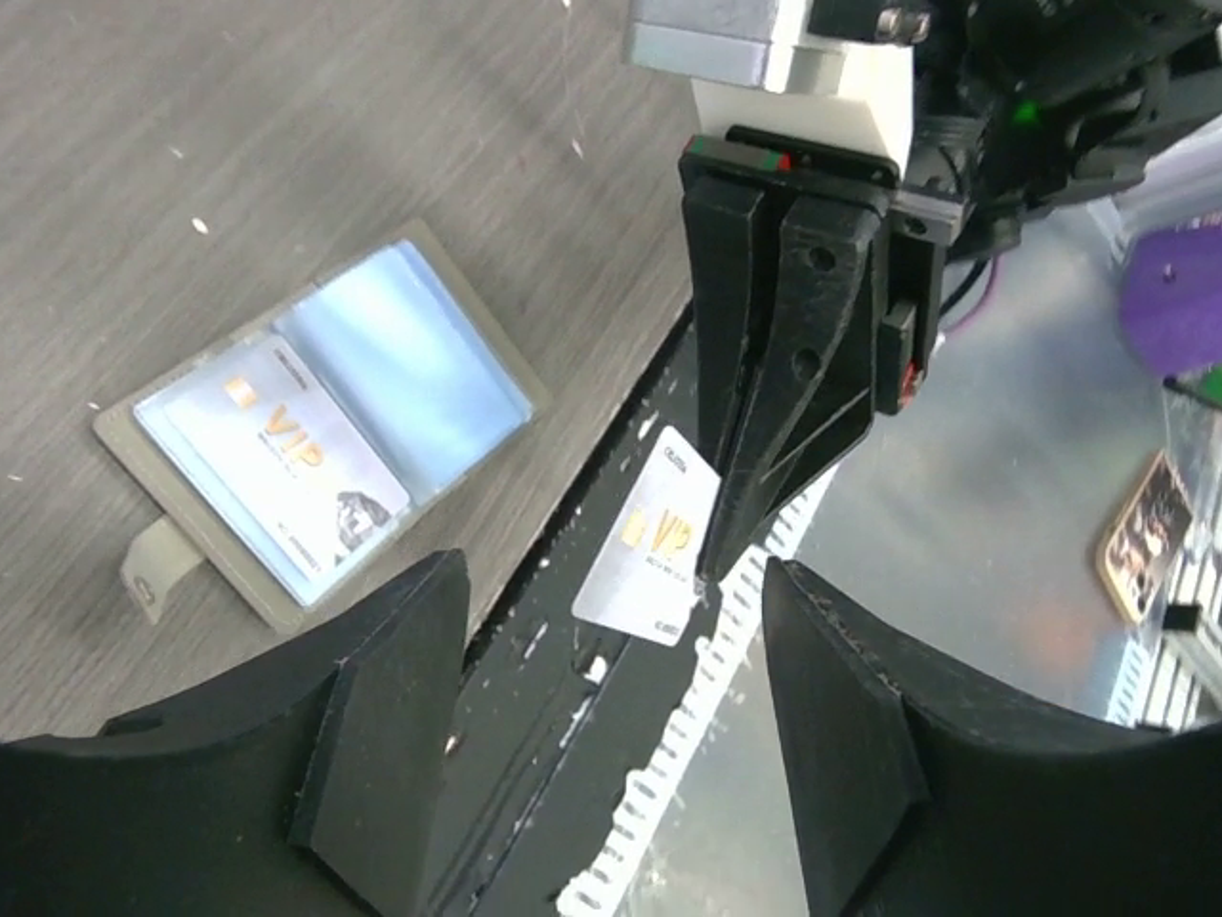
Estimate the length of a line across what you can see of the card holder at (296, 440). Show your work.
Actual size ≈ 18.1 cm
Opposite edges: (123, 570), (504, 337)
Apparent size = √((504 − 123)² + (570 − 337)²) = 447 px
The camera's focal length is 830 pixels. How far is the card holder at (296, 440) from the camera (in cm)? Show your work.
Distance = focal length × actual size / apparent size = 830 × 18.1 / 447 = 33.6 cm
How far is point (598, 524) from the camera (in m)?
0.406
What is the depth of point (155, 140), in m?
0.316
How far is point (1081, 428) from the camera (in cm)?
65.5
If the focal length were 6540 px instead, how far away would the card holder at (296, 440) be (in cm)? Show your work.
Distance = focal length × actual size / apparent size = 6540 × 18.1 / 447 = 264.8 cm
